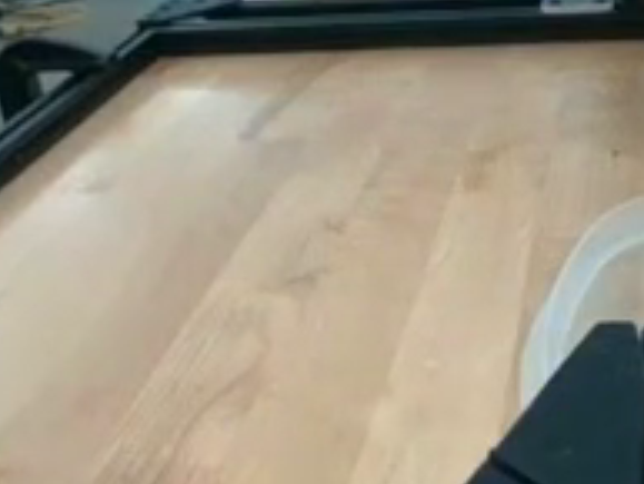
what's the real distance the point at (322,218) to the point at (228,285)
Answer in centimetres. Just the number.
6.7
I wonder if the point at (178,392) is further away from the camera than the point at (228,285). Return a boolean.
False
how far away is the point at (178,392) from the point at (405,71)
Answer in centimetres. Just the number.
34.9
